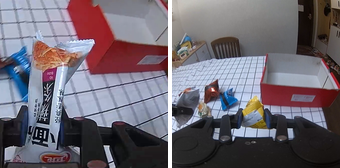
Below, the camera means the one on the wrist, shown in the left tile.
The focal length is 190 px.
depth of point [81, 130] 0.092 metres.
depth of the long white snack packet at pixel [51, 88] 0.110 metres.
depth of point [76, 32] 0.420 metres.
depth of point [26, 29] 0.373 metres.
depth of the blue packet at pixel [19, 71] 0.282 metres.
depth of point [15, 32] 0.358 metres.
